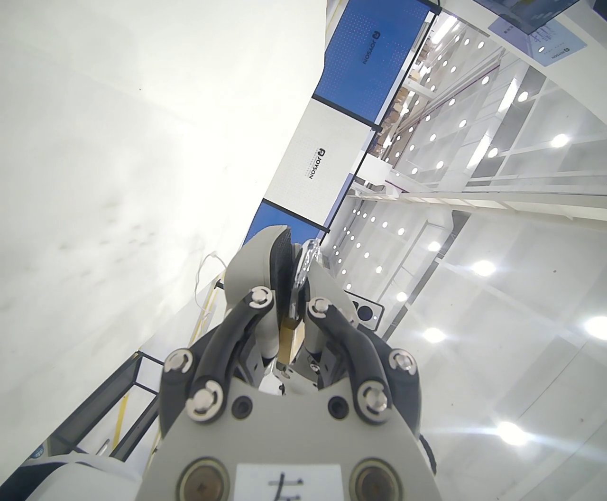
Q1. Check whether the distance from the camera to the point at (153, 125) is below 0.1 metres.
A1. Nope

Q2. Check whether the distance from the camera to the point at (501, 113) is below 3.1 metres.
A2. Nope

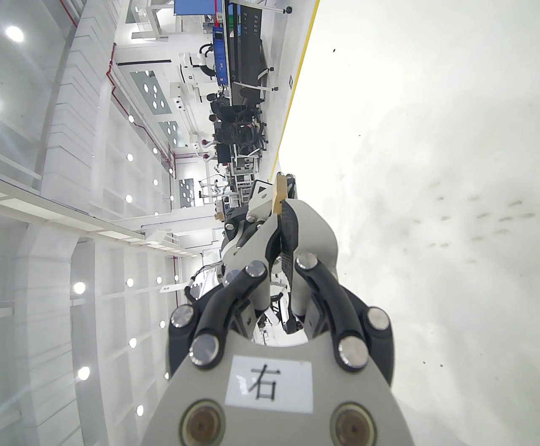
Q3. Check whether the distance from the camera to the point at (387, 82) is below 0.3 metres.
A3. Yep

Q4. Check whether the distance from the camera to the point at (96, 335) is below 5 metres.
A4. Yep

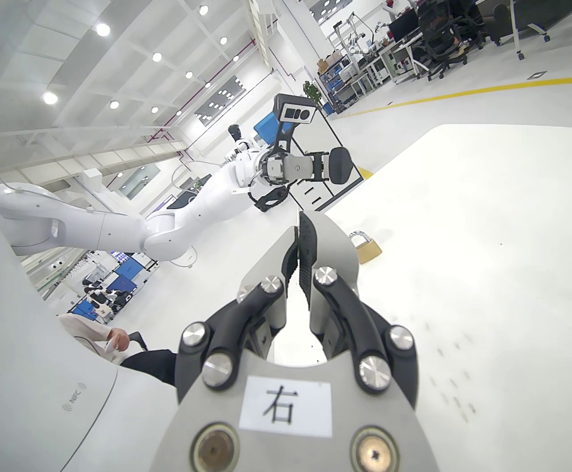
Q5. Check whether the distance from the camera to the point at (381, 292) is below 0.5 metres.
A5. Yep

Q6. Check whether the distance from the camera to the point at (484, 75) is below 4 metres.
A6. Yep

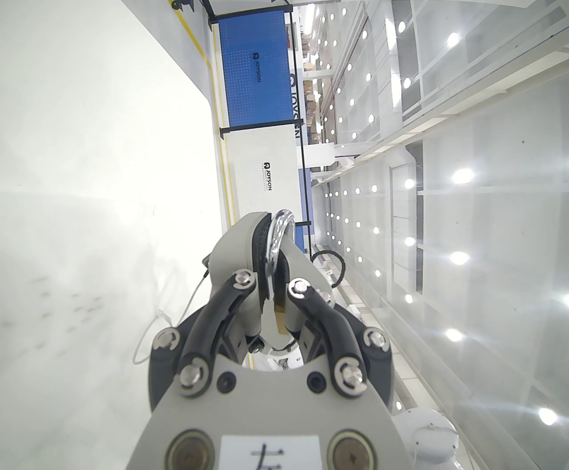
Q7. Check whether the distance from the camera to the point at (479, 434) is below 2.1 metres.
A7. Nope

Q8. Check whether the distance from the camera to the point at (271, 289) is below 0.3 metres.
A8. Yep

